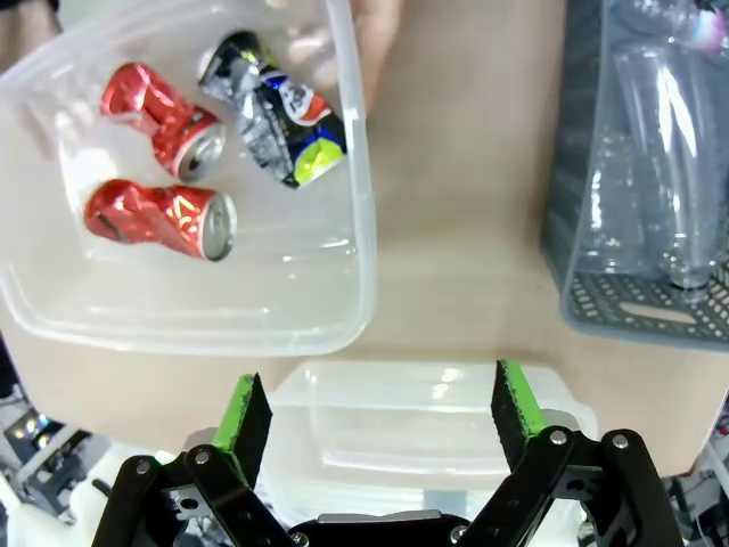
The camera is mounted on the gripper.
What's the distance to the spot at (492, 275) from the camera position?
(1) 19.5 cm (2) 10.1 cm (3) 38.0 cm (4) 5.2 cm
3
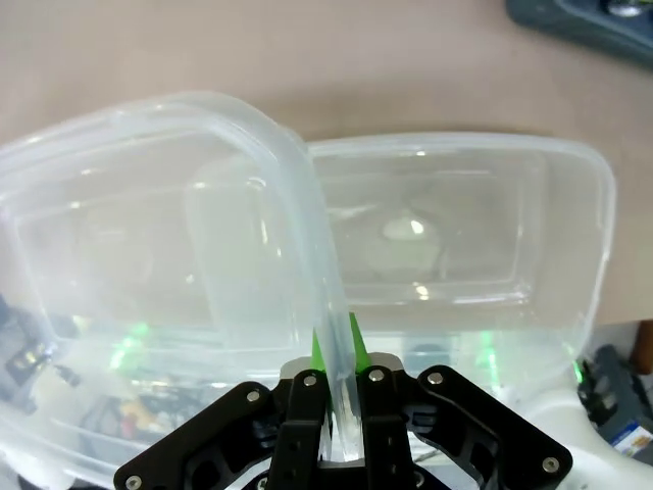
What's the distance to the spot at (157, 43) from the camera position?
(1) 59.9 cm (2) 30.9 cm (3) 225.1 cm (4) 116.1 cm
2
